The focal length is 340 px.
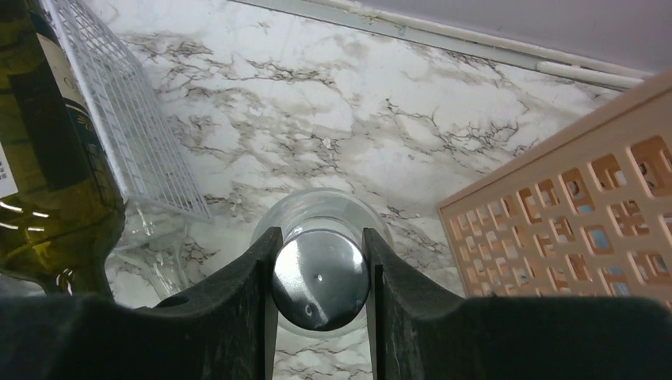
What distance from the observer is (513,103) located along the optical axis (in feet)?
1.263

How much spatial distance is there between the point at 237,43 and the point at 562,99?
14.82 inches

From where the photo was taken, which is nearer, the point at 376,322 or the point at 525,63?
the point at 376,322

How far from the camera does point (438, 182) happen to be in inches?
14.28

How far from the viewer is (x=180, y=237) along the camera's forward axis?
13.57 inches

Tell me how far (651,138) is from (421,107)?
269 millimetres

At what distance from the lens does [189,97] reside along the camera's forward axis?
0.377 metres

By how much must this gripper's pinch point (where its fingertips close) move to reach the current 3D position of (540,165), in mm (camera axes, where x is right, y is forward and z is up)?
(115, 36, 34)

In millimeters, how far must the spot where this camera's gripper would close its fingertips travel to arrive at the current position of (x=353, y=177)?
216

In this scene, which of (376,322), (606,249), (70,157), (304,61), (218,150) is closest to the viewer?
(376,322)

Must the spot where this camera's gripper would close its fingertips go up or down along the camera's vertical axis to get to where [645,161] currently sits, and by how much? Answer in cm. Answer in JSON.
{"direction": "up", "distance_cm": 3.0}

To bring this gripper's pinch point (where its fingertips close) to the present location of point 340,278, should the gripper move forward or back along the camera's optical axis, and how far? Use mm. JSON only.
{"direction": "back", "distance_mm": 37}

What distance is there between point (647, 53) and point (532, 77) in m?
0.122

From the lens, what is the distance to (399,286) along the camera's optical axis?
0.083 m

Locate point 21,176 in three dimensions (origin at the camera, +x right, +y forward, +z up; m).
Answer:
(-0.164, 0.176, 0.008)

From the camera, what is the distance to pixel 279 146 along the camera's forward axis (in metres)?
0.367

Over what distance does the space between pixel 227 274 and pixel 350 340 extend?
0.266m

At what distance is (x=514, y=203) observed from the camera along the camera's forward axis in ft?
0.719

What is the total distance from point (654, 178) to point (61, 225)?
27.4 centimetres

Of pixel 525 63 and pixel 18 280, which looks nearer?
pixel 18 280

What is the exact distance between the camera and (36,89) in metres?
0.197

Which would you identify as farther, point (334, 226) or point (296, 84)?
point (296, 84)

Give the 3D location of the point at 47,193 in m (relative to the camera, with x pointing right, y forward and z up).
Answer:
(-0.154, 0.180, -0.001)

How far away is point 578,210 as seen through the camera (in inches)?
6.59

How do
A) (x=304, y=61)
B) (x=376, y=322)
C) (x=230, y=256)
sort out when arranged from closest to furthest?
(x=376, y=322) < (x=230, y=256) < (x=304, y=61)

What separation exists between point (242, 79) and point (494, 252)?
309 millimetres

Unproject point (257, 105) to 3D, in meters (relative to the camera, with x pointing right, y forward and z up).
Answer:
(-0.089, 0.377, 0.095)
